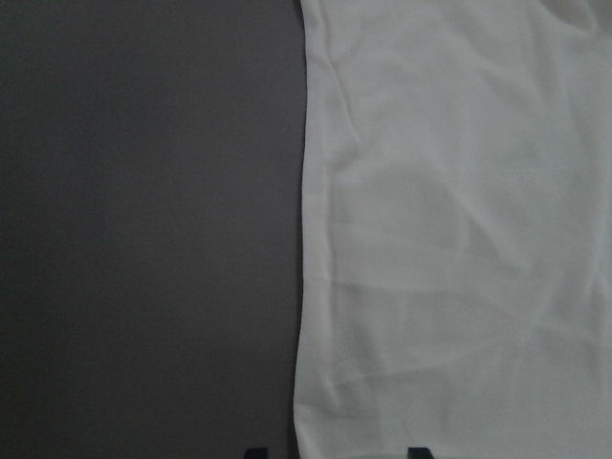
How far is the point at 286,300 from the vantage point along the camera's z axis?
0.578ft

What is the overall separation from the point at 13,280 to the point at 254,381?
0.101m

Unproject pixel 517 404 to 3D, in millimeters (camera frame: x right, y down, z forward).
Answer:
(83, 68, 175)

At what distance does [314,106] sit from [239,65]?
3.5 cm

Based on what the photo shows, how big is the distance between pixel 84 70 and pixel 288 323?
131mm

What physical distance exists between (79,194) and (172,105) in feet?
0.167

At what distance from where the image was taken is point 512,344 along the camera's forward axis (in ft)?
0.576

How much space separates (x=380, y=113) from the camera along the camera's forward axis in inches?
7.18

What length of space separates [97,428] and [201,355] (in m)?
0.047

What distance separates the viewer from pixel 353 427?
170 mm

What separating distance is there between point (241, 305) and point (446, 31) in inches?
5.55

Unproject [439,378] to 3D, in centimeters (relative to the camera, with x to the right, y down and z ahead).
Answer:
(5.1, 5.6, 17.1)

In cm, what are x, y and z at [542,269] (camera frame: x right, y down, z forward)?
(9.5, 1.5, 17.9)

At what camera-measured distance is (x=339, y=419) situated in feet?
0.558

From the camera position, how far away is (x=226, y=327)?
17.4 cm

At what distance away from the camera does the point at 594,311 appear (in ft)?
0.585

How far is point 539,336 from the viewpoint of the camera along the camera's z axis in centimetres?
17.7

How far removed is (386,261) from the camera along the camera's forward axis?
175 millimetres
